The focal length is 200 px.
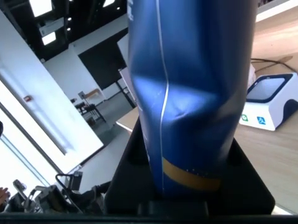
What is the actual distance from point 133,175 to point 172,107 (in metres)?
0.04

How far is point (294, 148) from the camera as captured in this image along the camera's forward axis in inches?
12.40

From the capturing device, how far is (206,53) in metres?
0.04

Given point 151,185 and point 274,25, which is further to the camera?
point 274,25

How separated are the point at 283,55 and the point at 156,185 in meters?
0.76

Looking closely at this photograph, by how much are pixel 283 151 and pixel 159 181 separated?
1.127 feet

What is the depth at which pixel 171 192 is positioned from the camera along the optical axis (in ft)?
0.22

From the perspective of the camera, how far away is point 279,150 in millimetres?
332

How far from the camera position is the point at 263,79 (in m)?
0.43

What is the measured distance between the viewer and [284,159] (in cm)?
31.0

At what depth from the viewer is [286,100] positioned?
36.9 centimetres

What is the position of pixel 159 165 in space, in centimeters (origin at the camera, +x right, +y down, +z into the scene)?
(0.3, 1.7, 6.3)

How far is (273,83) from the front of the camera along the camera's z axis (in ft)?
1.30

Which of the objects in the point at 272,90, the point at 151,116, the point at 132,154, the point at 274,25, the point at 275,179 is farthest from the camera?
the point at 274,25

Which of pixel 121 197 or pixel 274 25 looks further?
pixel 274 25

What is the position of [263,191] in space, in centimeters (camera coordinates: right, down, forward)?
(4.0, 2.8, 6.7)

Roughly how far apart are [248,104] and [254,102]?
1.3 cm
